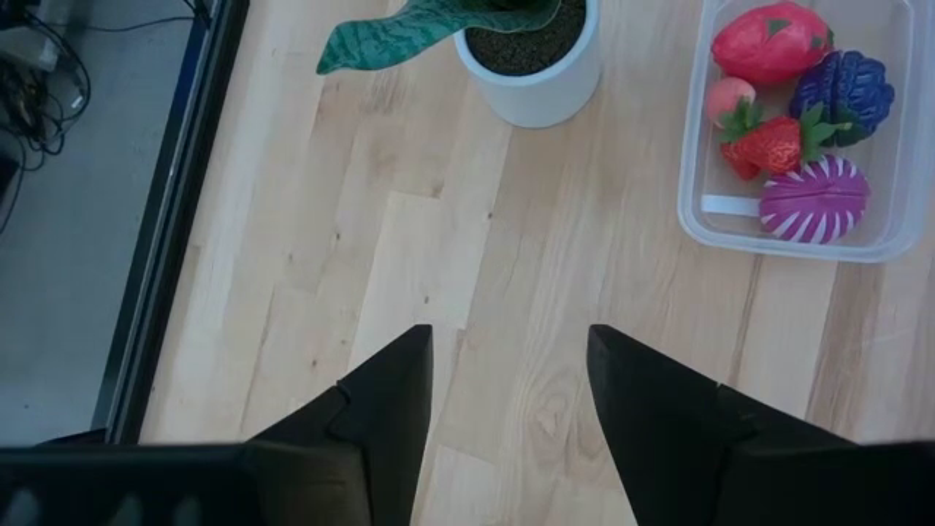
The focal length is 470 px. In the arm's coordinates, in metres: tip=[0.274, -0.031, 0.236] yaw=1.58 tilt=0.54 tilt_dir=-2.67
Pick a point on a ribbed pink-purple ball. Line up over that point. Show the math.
Ribbed pink-purple ball: at (813, 203)
Going straight down, the gripper lands at: (575, 335)
Error right in the picture ≈ 0.143 m
Error up in the picture ≈ 0.077 m
Picture right, in the arm's axes = (cos(yaw), sin(yaw)) = (cos(1.58), sin(1.58)) = (-0.009, 1.000)
Picture up, in the arm's axes = (-sin(yaw), cos(yaw)) = (-1.000, -0.009)
Move = error right * picture right + error up * picture up = 0.143 * (-0.009, 1.000) + 0.077 * (-1.000, -0.009) = (-0.078, 0.142) m
Target = tip + move = (0.274, -0.031) + (-0.078, 0.142) = (0.196, 0.111) m
Distance to move = sqrt((-0.078)^2 + 0.142^2) = 0.162 m
Lined up before moving (within 0.02 m)? 0.162 >= 0.02, so no
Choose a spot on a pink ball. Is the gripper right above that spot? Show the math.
Pink ball: at (732, 88)
Going straight down, the gripper lands at: (575, 335)
Error right in the picture ≈ 0.108 m
Error up in the picture ≈ 0.158 m
Picture right, in the arm's axes = (cos(yaw), sin(yaw)) = (cos(1.58), sin(1.58)) = (-0.009, 1.000)
Picture up, in the arm's axes = (-sin(yaw), cos(yaw)) = (-1.000, -0.009)
Move = error right * picture right + error up * picture up = 0.108 * (-0.009, 1.000) + 0.158 * (-1.000, -0.009) = (-0.159, 0.107) m
Target = tip + move = (0.274, -0.031) + (-0.159, 0.107) = (0.115, 0.076) m
Distance to move = sqrt((-0.159)^2 + 0.107^2) = 0.192 m
Lined up (within 0.02 m)? 0.192 >= 0.02, so no
